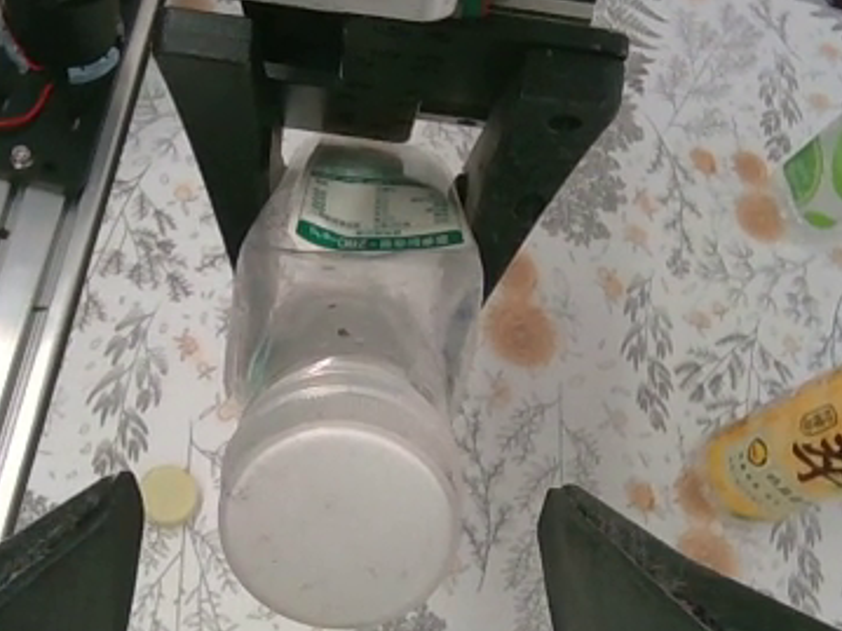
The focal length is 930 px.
Operator: If the lens is focused on the colourless bottle at pixel (345, 437), should I tell the photographer to turn the focus farther or nearer to sharpen the pale yellow cap at pixel (165, 498)?
Robot: farther
Operator: If the pale yellow cap at pixel (165, 498) were reflected across the gripper in the camera view, which side of the gripper would it end up on, left or right?
Robot: right
Operator: Trading the positions of the colourless bottle at pixel (345, 437) and the pale yellow cap at pixel (165, 498), which of them, the colourless bottle at pixel (345, 437) or the pale yellow cap at pixel (165, 498), moves to the left?
Robot: the colourless bottle
